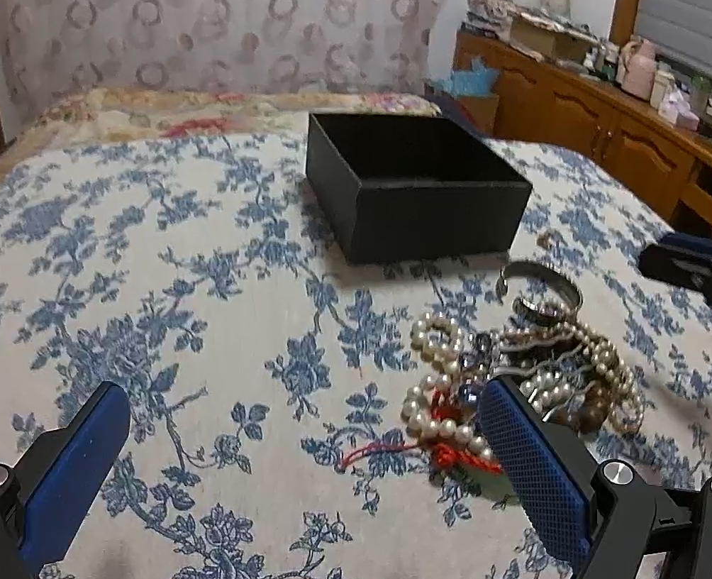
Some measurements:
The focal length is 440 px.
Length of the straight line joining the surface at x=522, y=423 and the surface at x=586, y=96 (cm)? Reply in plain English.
About 172.5 cm.
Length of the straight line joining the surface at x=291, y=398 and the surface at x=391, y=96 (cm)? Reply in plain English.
About 148.8 cm.
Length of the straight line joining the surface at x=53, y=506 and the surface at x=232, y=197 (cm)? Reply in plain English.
About 28.5 cm.
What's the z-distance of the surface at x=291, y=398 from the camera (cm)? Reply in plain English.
Somewhere near 19.5 cm.
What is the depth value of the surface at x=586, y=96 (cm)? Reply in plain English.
I'd estimate 138.7 cm.
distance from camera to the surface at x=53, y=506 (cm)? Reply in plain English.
The camera is 6.0 cm from the surface at x=53, y=506.
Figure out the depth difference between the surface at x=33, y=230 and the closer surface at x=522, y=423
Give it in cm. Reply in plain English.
16.2 cm more distance.
